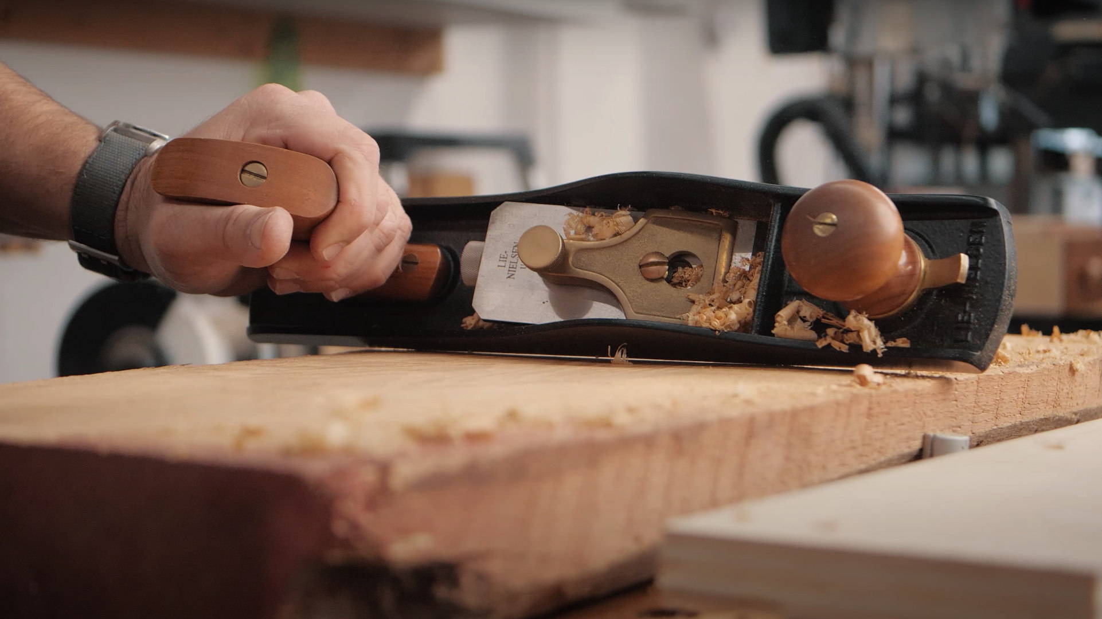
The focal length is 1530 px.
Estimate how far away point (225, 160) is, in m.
0.588
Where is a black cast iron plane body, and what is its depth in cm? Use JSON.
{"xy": [767, 205], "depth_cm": 58.7}
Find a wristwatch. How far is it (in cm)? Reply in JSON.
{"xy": [107, 196], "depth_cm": 65.3}
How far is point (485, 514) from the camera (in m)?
0.402
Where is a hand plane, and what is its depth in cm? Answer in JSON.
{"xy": [643, 263], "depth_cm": 60.8}
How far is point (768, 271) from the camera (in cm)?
58.2
